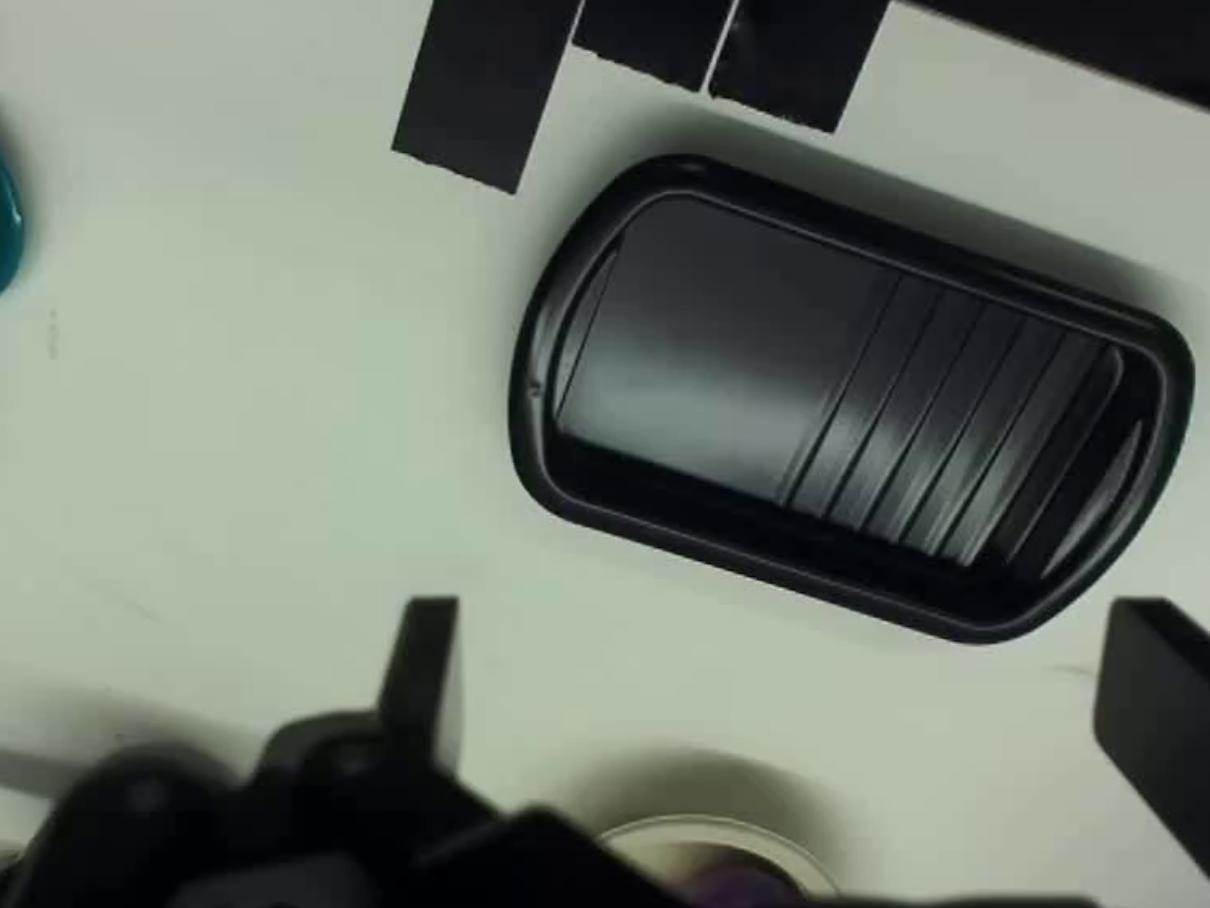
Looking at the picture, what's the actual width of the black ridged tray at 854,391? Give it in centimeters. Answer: around 15.4 cm
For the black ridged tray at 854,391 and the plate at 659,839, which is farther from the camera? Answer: the plate
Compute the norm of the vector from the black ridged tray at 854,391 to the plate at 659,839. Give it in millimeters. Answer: around 237 mm
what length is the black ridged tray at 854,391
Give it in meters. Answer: around 0.259 m
